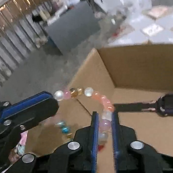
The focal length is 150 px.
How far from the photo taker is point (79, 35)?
1.652m

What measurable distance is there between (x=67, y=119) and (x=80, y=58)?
129.4cm

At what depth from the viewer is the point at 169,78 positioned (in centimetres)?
25.6

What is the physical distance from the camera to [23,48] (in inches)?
93.88

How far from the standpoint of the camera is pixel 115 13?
1.795m

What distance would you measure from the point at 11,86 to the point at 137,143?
2.215 metres

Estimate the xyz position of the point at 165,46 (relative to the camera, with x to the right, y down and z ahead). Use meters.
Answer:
(0.128, -0.065, 0.214)

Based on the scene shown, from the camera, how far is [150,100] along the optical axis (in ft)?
0.940

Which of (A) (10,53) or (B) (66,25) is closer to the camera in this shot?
(B) (66,25)

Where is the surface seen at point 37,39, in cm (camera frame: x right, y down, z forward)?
(-85.9, -79.2, 241.2)

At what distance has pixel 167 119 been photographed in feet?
0.805

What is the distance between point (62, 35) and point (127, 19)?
112.7 centimetres

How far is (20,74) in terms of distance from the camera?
2074mm

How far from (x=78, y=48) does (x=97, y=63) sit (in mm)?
1429

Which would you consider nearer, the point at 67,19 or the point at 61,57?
the point at 67,19

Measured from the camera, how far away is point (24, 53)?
95.21 inches

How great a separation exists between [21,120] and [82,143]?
0.082 metres

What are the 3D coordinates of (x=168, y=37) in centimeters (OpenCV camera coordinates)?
(24.0, -14.8, 38.1)

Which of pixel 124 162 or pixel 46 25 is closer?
pixel 124 162

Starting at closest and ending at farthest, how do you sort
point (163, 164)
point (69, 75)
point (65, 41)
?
point (163, 164)
point (69, 75)
point (65, 41)

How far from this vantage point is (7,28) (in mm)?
2120

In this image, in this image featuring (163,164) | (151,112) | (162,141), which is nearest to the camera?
(163,164)

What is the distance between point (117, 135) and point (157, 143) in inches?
7.17
